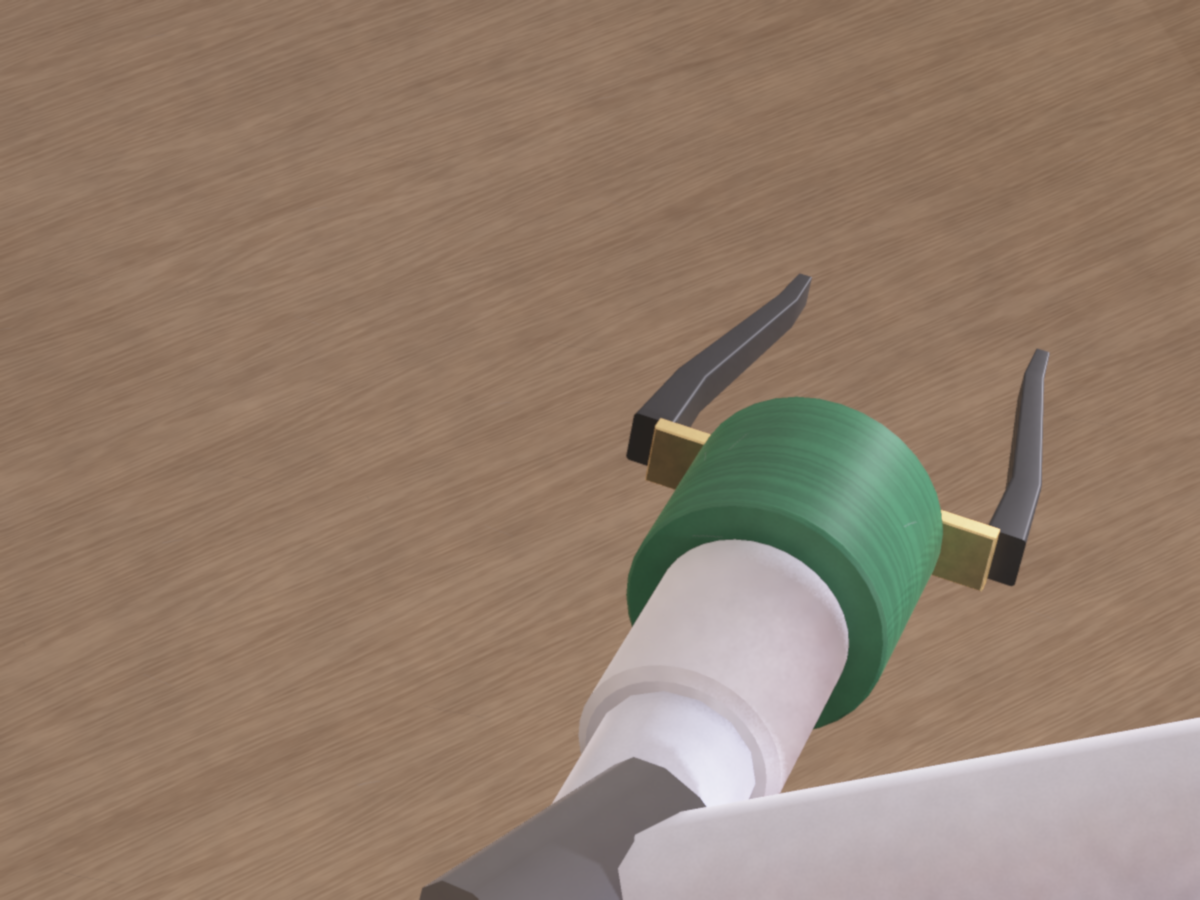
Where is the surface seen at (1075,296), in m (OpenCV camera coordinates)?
(0.403, -0.130, 3.006)

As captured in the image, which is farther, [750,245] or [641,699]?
[750,245]

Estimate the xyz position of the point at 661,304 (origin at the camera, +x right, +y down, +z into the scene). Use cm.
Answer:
(5.2, -12.3, 299.3)

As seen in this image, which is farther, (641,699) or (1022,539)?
(1022,539)

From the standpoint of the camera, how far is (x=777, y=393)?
9.549 ft

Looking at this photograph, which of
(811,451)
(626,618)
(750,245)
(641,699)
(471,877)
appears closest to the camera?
(471,877)

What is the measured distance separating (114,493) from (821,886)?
2.024 metres

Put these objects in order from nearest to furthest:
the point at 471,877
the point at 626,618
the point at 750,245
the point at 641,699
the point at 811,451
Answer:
1. the point at 471,877
2. the point at 641,699
3. the point at 811,451
4. the point at 626,618
5. the point at 750,245

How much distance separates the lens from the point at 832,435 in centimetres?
100.8

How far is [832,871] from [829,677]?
136 millimetres

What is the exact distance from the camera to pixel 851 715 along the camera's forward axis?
8.674ft

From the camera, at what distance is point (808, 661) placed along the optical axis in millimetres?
955

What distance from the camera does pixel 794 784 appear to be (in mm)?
2592

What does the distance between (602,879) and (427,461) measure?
199.6 centimetres

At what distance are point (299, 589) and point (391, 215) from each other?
0.465m

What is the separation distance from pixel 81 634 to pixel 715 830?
1.890 metres

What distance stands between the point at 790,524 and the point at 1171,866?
19.4 cm

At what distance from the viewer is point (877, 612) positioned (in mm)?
979

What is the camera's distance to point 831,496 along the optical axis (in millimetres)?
985

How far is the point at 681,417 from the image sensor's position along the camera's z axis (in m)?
1.062

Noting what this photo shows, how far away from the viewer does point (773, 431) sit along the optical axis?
101.0cm

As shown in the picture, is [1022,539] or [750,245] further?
[750,245]

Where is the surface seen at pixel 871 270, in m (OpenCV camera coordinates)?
(0.232, -0.153, 3.029)
